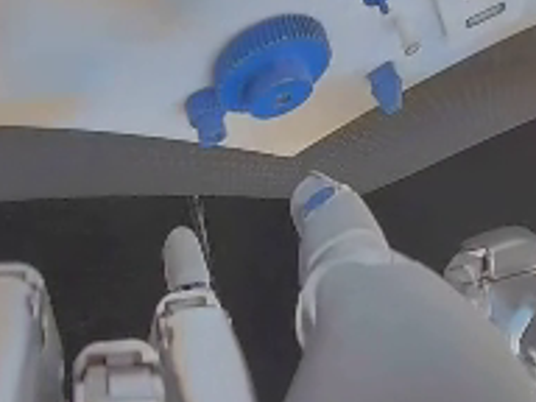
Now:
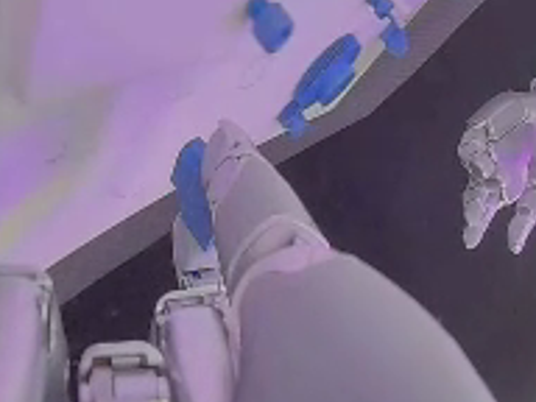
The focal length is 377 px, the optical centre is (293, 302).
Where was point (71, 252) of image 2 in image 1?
out of view
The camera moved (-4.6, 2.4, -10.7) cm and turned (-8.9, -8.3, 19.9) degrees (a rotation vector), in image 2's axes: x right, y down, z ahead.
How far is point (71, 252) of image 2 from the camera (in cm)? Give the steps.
In image 1: out of view, so can't triangulate
Depth by eye ≈ 19.4 cm
